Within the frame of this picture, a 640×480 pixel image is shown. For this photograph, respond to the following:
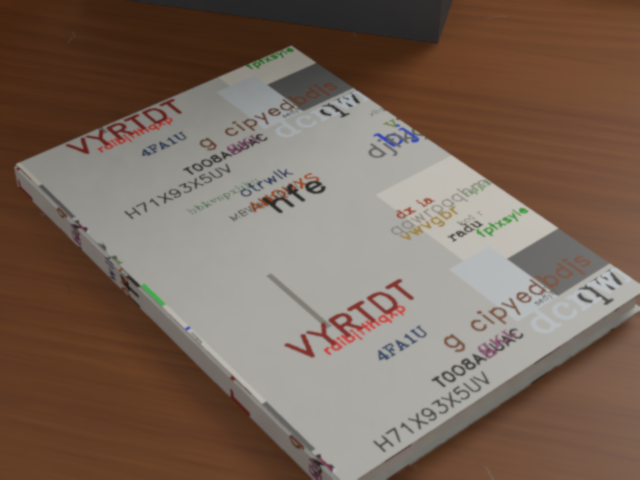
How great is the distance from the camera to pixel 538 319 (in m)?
0.434

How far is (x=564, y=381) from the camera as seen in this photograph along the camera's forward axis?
1.400 ft

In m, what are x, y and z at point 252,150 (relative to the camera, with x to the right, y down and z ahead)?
(-0.027, -0.036, 0.506)

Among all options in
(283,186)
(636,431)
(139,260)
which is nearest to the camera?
(636,431)

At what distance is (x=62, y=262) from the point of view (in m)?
0.471

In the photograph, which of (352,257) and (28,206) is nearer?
(352,257)

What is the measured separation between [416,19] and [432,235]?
15.0 centimetres

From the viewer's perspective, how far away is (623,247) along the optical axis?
0.479 meters

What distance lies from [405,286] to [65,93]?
0.196 m

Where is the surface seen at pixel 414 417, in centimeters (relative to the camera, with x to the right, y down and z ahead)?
(3.0, 5.6, 40.0)

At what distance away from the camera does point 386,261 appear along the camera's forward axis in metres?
0.456

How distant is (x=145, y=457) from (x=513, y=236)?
0.522 ft

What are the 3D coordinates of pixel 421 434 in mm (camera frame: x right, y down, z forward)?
(32, 61, 395)

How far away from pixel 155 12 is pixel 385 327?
24.6cm

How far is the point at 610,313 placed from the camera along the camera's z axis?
1.434 feet

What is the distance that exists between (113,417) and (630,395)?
172 millimetres

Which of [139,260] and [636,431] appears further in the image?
[139,260]

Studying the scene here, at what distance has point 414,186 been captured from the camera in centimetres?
48.9

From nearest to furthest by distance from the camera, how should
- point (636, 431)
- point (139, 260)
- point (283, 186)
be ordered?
point (636, 431), point (139, 260), point (283, 186)

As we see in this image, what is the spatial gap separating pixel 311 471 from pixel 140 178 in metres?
0.153

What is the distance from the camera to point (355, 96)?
1.754ft

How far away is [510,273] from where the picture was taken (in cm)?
45.2
